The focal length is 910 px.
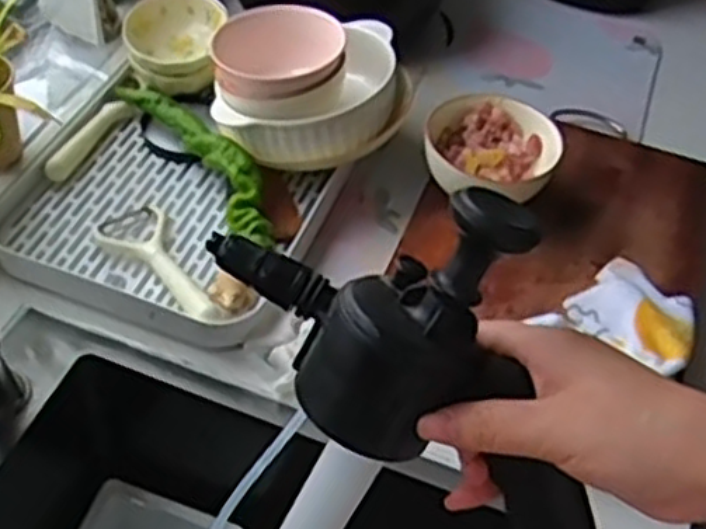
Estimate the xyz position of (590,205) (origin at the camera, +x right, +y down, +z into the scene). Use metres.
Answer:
(0.207, -0.052, 0.810)

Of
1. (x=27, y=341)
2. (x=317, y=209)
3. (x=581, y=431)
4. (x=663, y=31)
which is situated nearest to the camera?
(x=581, y=431)

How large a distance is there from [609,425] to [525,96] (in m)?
0.651

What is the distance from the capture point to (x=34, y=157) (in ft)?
2.601

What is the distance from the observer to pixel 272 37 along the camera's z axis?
81.7 cm

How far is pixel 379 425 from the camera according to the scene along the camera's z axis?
0.406m

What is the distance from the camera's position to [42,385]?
27.09 inches

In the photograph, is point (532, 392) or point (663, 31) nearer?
point (532, 392)

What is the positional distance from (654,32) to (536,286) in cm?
45.0

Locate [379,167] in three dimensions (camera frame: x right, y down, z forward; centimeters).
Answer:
(2.5, -9.3, 87.2)

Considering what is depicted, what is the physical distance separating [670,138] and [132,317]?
615 millimetres

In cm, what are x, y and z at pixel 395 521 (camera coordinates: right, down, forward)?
(3.5, 21.6, 77.2)

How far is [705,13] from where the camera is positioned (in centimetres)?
109.9

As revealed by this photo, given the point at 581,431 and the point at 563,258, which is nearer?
the point at 581,431

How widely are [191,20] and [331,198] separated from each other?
241 mm

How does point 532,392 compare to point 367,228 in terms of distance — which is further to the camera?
point 367,228

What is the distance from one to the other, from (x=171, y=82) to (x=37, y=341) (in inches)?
11.14

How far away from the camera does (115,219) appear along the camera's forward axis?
76.2cm

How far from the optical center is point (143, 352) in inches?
28.00

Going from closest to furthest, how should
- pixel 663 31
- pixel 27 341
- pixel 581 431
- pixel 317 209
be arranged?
1. pixel 581 431
2. pixel 27 341
3. pixel 317 209
4. pixel 663 31

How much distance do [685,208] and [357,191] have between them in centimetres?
29.2

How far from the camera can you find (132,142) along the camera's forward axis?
2.734 feet

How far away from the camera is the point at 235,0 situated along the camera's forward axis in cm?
95.4
